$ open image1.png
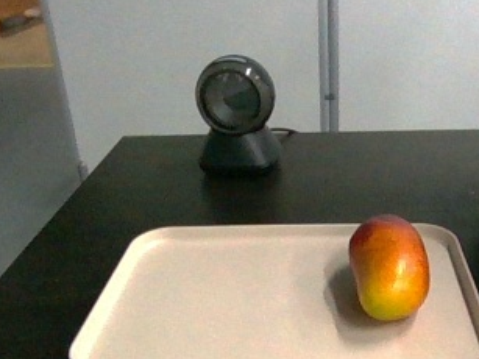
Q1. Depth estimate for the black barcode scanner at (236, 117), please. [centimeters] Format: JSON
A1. {"value_cm": 72.6}

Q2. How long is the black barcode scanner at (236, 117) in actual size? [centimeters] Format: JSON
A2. {"value_cm": 13.3}

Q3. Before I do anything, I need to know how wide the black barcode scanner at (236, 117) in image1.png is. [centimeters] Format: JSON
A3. {"value_cm": 8.0}

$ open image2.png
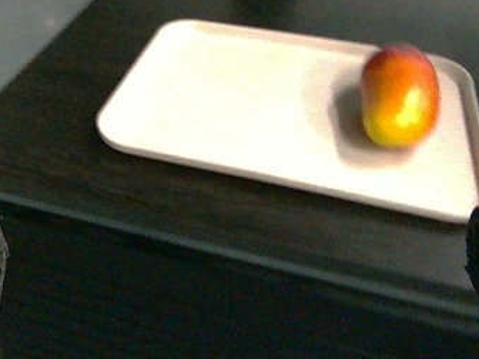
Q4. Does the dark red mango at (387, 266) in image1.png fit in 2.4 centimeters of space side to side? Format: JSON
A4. {"value": false}

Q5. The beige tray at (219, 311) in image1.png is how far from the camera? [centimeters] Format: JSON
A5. {"value_cm": 49.9}

